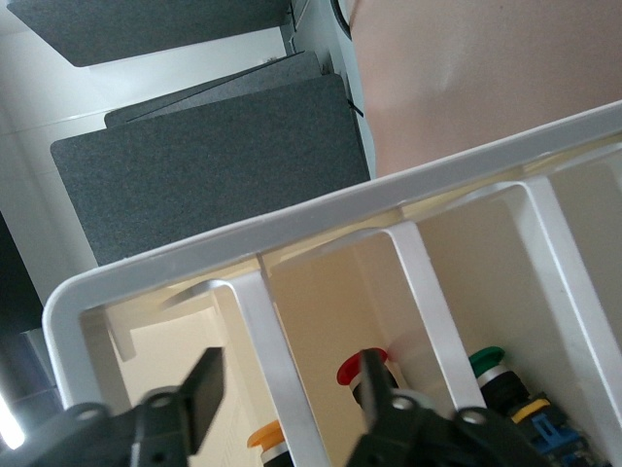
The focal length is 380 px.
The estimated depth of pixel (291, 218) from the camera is 5.6 inches.
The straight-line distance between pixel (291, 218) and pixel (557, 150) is 4.8 inches.
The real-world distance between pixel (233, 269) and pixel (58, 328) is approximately 2.4 inches.
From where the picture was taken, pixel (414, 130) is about 17.6 inches away.
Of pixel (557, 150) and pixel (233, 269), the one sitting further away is pixel (557, 150).
